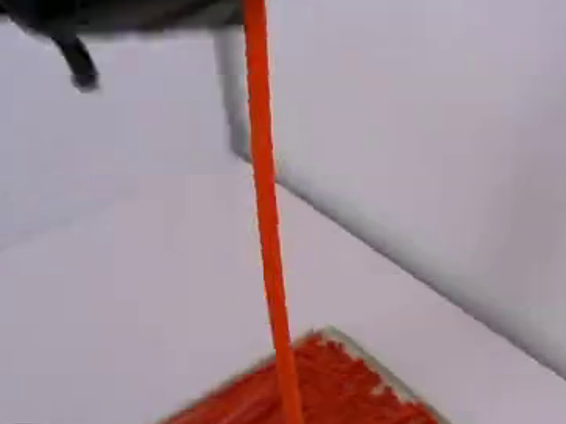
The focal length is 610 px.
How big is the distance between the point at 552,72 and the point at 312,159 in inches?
16.37

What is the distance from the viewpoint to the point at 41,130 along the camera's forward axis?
823mm

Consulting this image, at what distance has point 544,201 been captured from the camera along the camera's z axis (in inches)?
22.29

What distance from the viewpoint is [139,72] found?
871 millimetres

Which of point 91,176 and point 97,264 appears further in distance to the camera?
point 91,176

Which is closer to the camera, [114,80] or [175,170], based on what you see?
[114,80]

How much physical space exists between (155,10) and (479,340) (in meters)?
0.588

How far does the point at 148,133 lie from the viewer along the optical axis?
0.917 m

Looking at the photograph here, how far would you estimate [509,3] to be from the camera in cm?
52.7

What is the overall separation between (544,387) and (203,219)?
1.644ft

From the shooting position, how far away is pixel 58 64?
2.626 ft

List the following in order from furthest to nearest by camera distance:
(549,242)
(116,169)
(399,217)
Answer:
(116,169) > (399,217) > (549,242)

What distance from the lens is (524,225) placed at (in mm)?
598

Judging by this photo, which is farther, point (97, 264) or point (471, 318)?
point (97, 264)

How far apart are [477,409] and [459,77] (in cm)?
32.9

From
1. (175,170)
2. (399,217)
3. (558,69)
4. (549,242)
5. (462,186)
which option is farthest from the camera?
(175,170)

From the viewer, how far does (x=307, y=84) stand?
82.0cm

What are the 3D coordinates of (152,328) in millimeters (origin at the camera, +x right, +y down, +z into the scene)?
(-146, 132, 702)

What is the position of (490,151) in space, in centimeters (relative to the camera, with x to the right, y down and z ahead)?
(20.9, -6.0, 60.2)

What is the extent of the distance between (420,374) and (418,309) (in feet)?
0.324

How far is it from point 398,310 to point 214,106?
0.454 metres

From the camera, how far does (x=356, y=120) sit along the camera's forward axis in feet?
2.508

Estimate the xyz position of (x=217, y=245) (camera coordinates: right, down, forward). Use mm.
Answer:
(-85, 45, 822)
